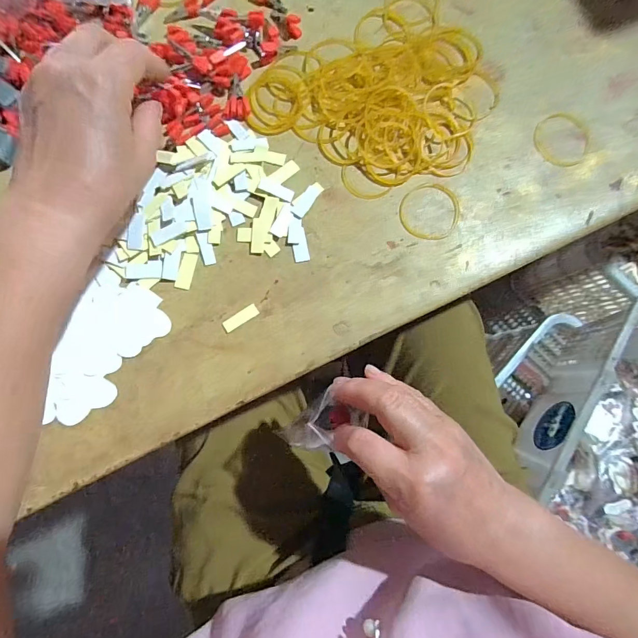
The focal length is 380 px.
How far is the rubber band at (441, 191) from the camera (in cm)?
30.8
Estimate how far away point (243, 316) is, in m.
0.29
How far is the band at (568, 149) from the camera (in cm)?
31.9
